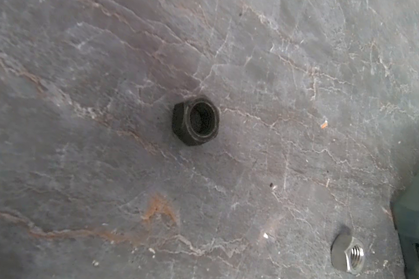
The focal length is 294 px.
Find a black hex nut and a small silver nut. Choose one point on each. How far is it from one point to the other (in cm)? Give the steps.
Black hex nut: at (195, 122), depth ≈ 14.5 cm
Small silver nut: at (348, 255), depth ≈ 20.7 cm
Offset in the image plane ≈ 13.6 cm
Depth offset = 20.7 - 14.5 = 6.2 cm
Total distance = √(offset in the image plane² + depth offset²) = √(13.6² + 6.2²) = 14.9 cm
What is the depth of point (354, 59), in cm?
23.8
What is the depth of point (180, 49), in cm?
14.7
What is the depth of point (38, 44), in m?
0.11
